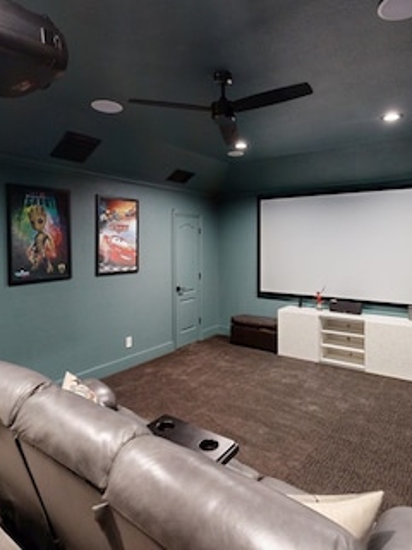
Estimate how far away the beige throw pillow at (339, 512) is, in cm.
104.0
